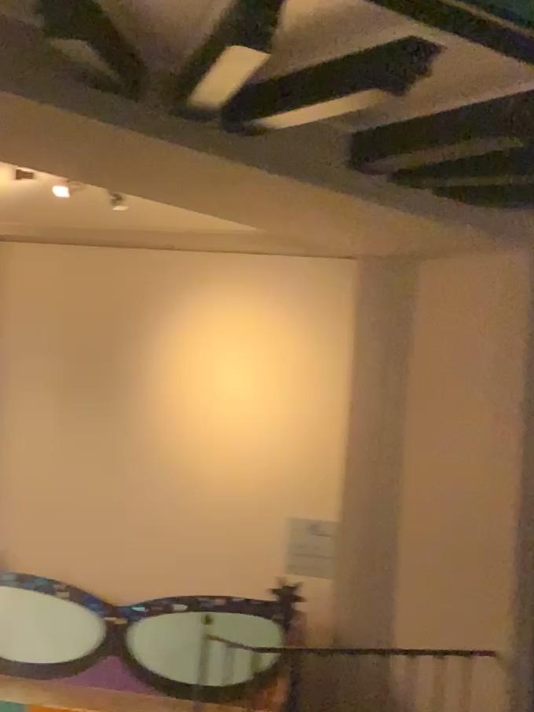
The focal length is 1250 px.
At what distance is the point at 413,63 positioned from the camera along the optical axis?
365 centimetres

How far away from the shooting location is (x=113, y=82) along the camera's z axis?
12.5 feet

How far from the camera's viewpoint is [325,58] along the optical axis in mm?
3583

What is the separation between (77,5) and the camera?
11.7 ft

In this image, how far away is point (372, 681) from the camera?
4.80m

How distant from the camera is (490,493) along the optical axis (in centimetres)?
502

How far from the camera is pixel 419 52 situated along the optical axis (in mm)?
3597

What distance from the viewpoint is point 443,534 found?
5.08m

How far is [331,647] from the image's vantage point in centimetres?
498
